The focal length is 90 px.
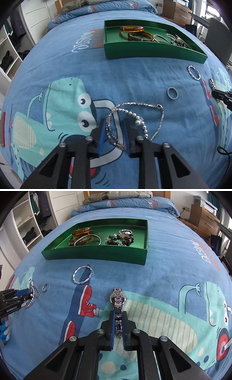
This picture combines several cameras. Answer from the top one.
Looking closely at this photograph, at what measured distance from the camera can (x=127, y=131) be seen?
0.09 m

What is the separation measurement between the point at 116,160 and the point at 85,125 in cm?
6.3

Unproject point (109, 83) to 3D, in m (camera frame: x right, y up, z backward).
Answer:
(-0.009, 0.022, -0.138)

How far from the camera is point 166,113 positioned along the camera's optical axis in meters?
0.11

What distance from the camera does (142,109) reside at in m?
0.12

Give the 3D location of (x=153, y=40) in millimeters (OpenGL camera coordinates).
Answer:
(98, 145, -177)

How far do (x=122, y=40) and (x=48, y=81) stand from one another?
0.21 metres

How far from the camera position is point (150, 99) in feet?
0.40

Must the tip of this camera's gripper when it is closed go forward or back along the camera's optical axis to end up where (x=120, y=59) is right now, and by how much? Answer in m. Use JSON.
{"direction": "forward", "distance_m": 0.028}

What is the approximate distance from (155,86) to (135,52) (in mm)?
76

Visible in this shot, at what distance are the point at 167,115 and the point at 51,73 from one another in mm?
248

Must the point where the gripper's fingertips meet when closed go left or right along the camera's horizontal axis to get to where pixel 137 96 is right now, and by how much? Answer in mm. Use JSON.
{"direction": "right", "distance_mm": 33}

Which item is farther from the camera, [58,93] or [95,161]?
[58,93]

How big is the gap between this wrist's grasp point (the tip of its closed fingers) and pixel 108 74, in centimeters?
7.7

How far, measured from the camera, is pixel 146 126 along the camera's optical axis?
108mm

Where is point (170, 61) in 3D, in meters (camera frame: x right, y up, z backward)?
(0.119, 0.078, -0.152)

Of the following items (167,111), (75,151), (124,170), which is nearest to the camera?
(75,151)

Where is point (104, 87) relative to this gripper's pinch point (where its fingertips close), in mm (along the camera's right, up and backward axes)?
(-16, 50, -5)

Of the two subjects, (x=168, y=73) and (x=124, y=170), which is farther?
(x=168, y=73)

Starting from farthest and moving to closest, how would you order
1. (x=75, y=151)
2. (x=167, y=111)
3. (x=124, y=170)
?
(x=167, y=111), (x=124, y=170), (x=75, y=151)

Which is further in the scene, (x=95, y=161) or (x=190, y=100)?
(x=190, y=100)

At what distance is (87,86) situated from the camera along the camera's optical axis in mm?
139

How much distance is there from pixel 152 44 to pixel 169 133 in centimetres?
15.3

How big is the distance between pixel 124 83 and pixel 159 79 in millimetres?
62

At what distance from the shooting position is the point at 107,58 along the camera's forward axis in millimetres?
159

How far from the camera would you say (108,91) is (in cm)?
13.2

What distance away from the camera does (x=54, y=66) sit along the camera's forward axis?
6.92 inches
